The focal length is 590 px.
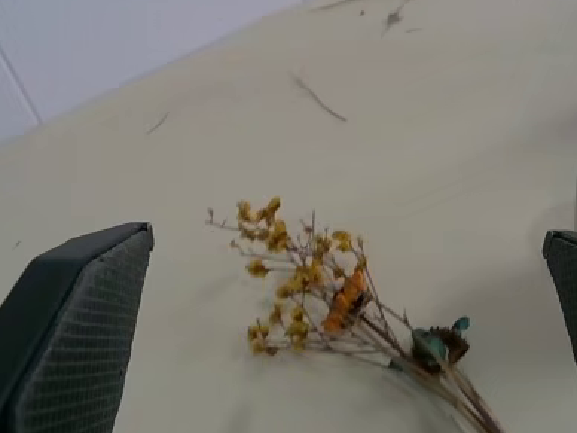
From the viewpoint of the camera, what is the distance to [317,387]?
0.279 metres

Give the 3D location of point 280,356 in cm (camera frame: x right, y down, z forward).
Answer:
(-0.4, 7.1, 29.9)

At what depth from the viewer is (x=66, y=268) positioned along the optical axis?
7.6 cm

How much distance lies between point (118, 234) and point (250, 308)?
9.51 inches

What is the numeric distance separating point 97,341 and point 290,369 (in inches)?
8.78

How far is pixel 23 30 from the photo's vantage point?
63.9 centimetres

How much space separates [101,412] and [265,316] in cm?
24.3

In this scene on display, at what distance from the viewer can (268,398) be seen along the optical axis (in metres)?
0.282

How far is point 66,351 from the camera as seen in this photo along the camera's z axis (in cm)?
6.8

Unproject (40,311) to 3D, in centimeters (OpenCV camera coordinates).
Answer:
(-2.9, 1.1, 6.8)

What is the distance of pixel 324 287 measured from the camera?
1.035 ft

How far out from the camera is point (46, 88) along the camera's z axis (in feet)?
2.213

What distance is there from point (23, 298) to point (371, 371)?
227 mm

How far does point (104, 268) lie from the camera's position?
0.082 metres

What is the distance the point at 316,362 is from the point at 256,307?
0.176 feet

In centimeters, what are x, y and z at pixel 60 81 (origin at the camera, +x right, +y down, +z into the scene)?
(-26.3, -15.6, 68.0)

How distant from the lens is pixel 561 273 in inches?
3.90
